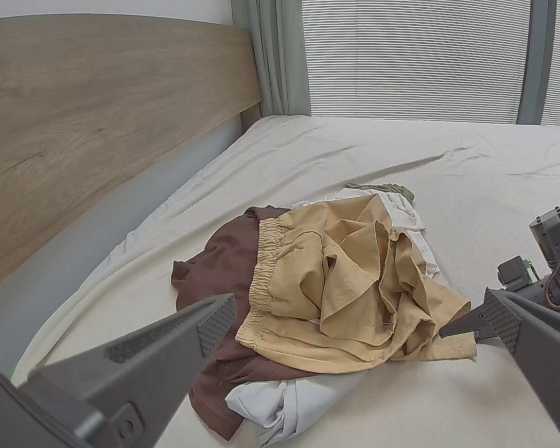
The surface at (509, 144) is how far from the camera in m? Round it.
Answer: 0.79m
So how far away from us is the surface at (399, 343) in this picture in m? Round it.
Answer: 0.29m
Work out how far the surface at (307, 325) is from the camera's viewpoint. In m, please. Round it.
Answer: 0.33m
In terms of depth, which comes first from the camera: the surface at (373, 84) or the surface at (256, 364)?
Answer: the surface at (256, 364)
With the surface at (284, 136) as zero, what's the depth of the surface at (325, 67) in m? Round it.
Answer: 0.21m
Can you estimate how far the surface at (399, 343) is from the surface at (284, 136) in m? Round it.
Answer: 0.94m
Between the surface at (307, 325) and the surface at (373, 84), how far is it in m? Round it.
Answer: 1.36m
